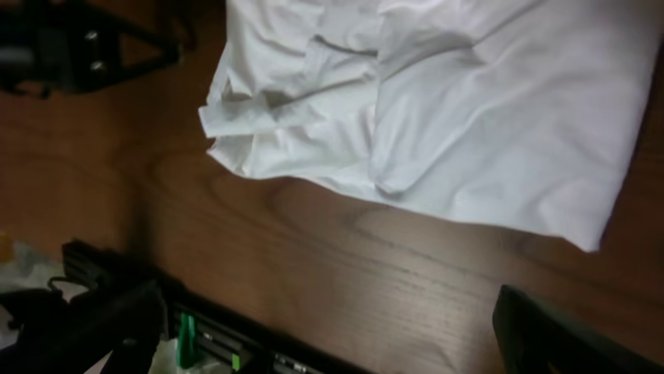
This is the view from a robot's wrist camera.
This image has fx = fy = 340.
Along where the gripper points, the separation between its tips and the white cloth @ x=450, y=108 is 17.7 centimetres.
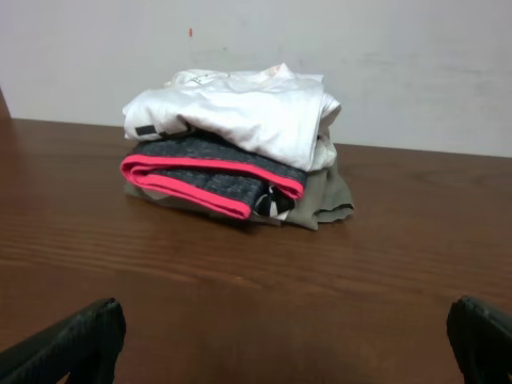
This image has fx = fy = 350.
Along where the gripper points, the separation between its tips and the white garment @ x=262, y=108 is 27.4 centimetres.
